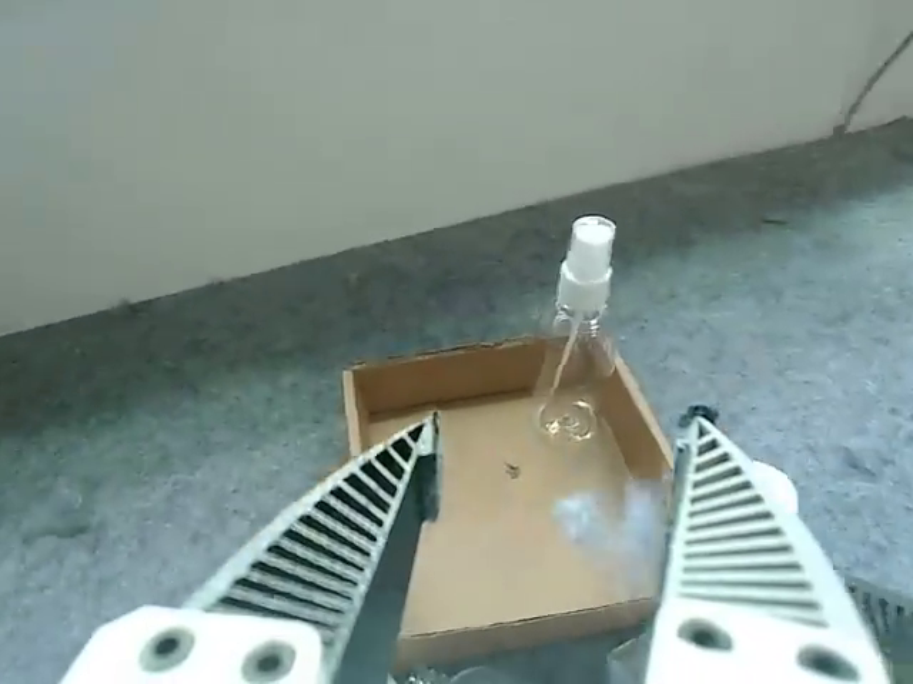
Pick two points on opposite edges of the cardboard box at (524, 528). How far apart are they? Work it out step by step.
Actual size: about 15.8 cm
Endpoints: (490, 344), (546, 641)
Size in the image = sqrt((546 - 490)^2 + (641 - 344)^2) = 302 px
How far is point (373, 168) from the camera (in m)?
0.470
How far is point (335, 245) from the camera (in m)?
0.498
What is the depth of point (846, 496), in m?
0.333
